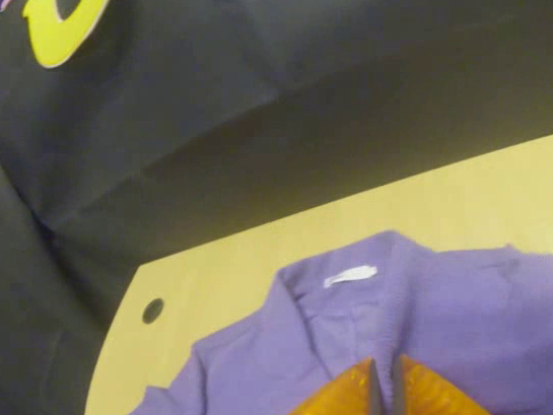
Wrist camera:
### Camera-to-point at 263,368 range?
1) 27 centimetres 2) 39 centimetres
1)

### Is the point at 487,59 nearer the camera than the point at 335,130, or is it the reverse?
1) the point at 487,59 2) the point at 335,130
1)

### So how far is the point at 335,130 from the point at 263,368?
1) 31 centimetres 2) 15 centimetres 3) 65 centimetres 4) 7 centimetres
1)

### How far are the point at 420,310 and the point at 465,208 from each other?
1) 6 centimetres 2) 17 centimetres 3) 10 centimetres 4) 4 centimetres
2)

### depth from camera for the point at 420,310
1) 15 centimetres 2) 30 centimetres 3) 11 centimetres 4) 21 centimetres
4)

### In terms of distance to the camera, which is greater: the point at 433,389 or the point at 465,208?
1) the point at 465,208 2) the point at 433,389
1)

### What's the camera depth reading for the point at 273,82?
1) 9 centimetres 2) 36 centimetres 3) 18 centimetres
2)

